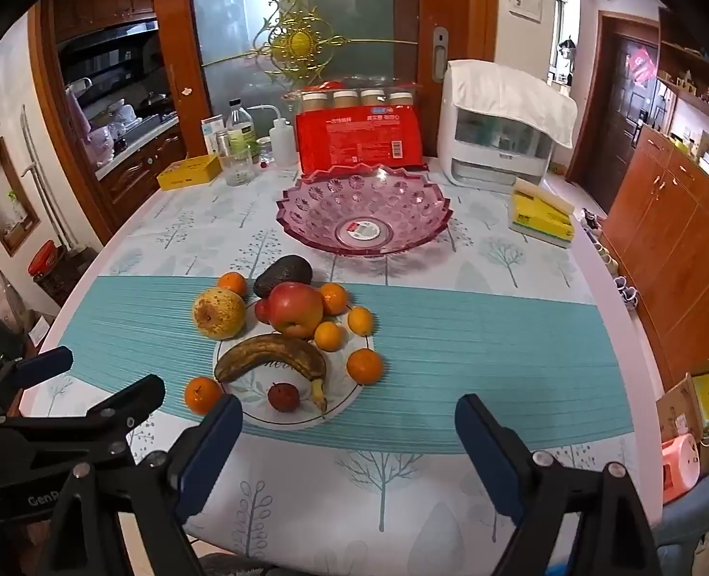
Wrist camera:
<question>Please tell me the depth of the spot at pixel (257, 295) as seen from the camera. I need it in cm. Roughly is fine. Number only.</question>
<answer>39</answer>
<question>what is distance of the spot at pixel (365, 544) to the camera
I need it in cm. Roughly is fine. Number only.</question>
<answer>20</answer>
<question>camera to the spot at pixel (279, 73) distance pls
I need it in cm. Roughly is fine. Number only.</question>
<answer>64</answer>
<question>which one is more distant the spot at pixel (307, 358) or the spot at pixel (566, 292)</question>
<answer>spot at pixel (566, 292)</answer>
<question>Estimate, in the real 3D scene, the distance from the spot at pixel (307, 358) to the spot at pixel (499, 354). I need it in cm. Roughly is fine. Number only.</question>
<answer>24</answer>
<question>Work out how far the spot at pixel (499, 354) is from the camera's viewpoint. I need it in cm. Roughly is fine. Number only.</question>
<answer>34</answer>
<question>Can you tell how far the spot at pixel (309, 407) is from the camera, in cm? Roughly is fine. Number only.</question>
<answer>30</answer>
